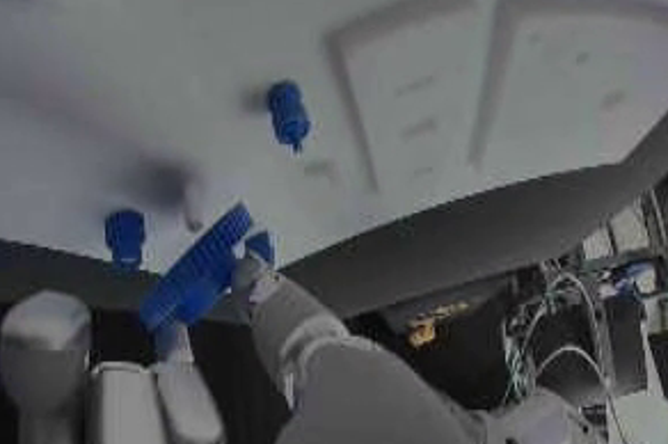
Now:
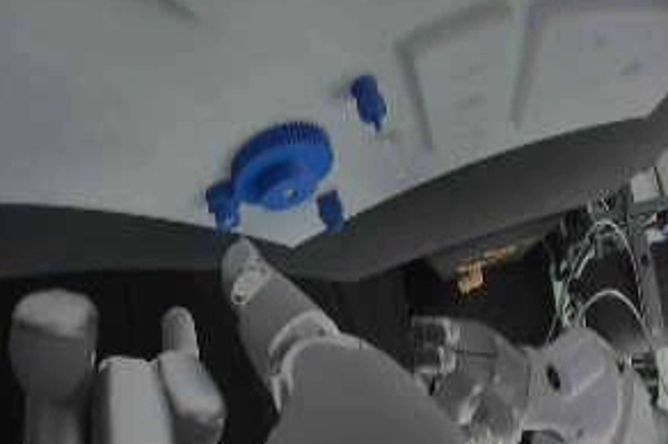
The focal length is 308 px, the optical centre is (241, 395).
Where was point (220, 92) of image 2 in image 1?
[93, 100]
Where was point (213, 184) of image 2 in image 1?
[112, 216]
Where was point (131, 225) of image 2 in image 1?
[29, 258]
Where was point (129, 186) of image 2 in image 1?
[10, 214]
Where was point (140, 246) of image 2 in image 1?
[46, 281]
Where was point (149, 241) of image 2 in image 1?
[56, 277]
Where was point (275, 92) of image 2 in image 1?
[166, 101]
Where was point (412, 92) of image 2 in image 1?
[348, 111]
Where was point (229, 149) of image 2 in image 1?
[122, 175]
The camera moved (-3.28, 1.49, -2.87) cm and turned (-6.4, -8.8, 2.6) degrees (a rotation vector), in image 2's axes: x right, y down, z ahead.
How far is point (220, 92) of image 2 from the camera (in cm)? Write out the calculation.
Match in image 1: (93, 100)
Lens distortion: too large to triangulate
Estimated depth ≈ 10.4 cm
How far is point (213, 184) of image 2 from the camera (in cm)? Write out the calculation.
Match in image 1: (112, 216)
Lens distortion: too large to triangulate
Estimated depth ≈ 17.2 cm
